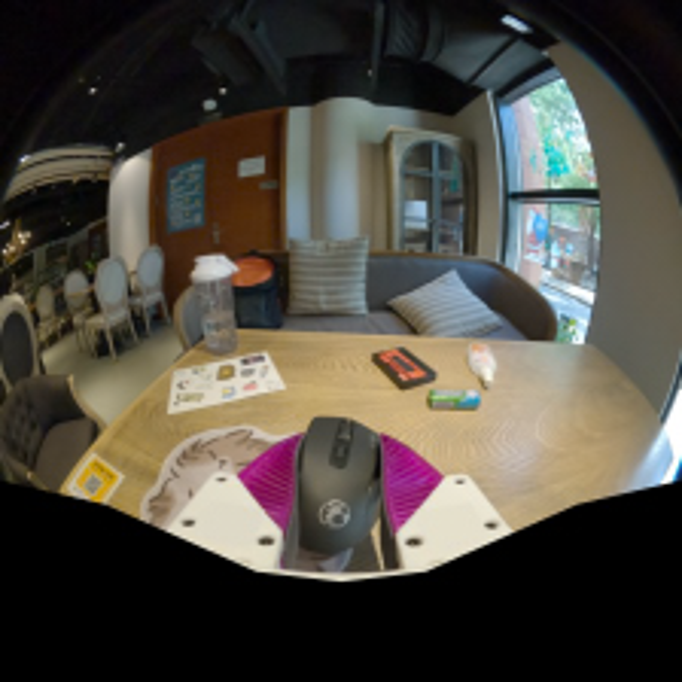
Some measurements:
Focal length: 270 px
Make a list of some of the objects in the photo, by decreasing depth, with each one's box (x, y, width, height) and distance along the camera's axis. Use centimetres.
- white chair: [131, 247, 39, 88], 246.6 cm
- striped pillow: [286, 237, 82, 77], 140.9 cm
- black and orange backpack: [231, 250, 52, 79], 134.9 cm
- striped pillow: [387, 271, 115, 67], 125.6 cm
- gray sofa: [268, 253, 289, 88], 116.8 cm
- white chair: [174, 286, 30, 64], 114.0 cm
- black and orange box: [371, 347, 64, 43], 49.6 cm
- white bottle: [469, 341, 27, 49], 49.4 cm
- clear plastic water bottle: [192, 256, 45, 100], 48.7 cm
- sticker sheet: [167, 353, 119, 61], 44.8 cm
- green battery: [429, 390, 52, 21], 39.9 cm

